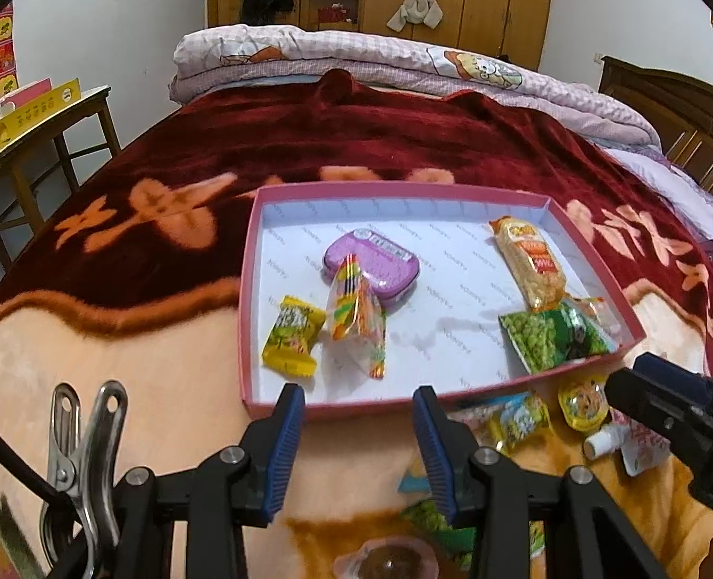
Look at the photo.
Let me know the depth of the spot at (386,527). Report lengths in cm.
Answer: 12.2 centimetres.
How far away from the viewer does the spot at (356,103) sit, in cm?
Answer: 59.2 centimetres.
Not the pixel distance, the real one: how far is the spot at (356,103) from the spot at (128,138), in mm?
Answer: 1762 millimetres.
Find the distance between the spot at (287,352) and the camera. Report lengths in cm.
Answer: 16.5 centimetres.
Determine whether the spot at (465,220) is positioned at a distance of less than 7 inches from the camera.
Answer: No.
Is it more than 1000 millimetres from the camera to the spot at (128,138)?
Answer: Yes.
